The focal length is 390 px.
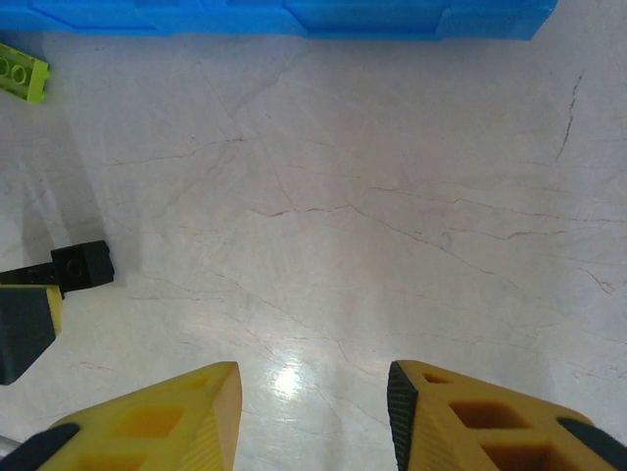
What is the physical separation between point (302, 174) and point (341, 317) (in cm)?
9.3

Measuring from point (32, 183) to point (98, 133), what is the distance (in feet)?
0.247

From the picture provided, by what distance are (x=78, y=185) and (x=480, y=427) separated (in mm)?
307

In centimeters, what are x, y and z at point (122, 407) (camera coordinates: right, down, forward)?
(-3.3, 3.1, 6.8)

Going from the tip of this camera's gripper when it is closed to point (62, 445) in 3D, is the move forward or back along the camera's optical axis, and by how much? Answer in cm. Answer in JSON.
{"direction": "back", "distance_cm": 3.6}

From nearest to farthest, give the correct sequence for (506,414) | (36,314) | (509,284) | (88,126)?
(506,414) < (509,284) < (36,314) < (88,126)

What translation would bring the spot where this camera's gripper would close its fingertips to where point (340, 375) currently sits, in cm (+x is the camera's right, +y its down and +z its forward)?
(1.9, 5.5, 15.6)

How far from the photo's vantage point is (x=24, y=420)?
0.333 m

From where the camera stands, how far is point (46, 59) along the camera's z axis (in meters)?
0.281

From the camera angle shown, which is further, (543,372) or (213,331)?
(213,331)

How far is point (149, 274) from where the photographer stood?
0.280m

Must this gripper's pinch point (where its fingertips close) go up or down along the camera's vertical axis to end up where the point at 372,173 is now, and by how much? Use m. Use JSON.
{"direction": "up", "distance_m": 0.073}

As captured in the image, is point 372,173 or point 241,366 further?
point 241,366

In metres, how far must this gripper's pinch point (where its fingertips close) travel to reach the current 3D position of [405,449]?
0.024

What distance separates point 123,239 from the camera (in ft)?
0.926

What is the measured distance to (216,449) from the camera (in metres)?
0.071

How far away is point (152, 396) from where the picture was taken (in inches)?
2.84

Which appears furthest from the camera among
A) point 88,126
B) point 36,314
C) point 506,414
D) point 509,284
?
point 88,126

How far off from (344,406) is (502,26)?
228 mm

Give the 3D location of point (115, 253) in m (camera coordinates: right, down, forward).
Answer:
(-0.145, 0.012, 0.286)

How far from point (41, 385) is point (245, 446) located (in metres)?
0.189

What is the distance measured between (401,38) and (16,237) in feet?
1.065

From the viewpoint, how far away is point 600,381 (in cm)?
20.9

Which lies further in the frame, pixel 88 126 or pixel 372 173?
pixel 88 126

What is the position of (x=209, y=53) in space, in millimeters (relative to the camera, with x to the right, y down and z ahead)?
(-64, -118, 247)

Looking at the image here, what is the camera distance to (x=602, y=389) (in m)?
0.209

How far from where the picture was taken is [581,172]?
19.9 cm
